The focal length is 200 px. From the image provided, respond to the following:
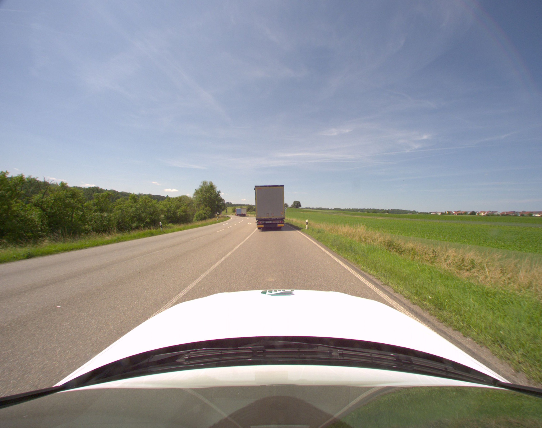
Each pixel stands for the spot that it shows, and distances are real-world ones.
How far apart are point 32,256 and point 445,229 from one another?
53.8m

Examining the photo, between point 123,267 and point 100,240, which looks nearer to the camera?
point 123,267

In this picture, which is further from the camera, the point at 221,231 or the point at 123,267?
the point at 221,231

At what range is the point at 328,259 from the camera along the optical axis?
6726 millimetres

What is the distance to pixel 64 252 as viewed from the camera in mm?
8949

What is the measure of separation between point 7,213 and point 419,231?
1821 inches

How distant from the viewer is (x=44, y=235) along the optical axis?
54.1 feet

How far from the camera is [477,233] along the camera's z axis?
3138cm

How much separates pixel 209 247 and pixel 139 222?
70.3ft

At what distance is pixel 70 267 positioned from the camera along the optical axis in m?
6.23

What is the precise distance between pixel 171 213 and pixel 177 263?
115 ft

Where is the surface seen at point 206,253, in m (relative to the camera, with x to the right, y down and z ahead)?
(-2.60, 1.56, 7.79)

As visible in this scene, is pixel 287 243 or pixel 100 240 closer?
pixel 287 243

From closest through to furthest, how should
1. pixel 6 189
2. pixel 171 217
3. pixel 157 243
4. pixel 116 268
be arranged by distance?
pixel 116 268 → pixel 157 243 → pixel 6 189 → pixel 171 217

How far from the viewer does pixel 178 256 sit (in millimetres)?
7533

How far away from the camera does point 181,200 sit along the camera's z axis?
140 ft

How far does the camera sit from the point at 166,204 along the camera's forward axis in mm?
37546

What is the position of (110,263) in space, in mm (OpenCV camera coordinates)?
(-5416, 1640, 6669)

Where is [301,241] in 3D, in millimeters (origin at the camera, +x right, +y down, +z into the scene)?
(1414, 1530, 10792)

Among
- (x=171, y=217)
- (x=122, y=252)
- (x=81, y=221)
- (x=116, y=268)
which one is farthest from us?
(x=171, y=217)

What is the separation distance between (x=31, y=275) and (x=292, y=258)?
23.7 feet

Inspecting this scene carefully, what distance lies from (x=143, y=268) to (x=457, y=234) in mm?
38377

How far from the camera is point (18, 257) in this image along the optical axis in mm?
7633
